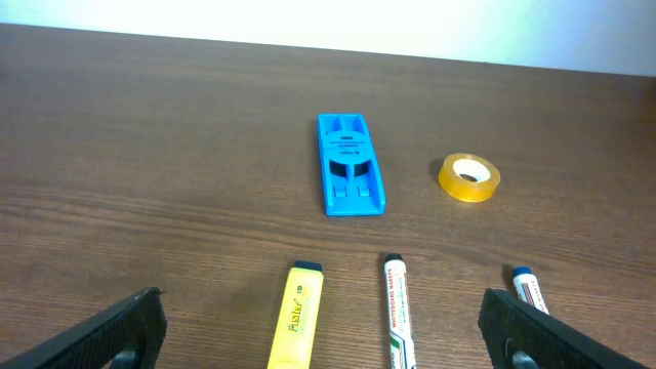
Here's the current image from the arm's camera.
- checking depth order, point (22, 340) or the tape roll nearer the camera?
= point (22, 340)
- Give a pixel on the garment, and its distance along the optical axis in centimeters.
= No garment in this image
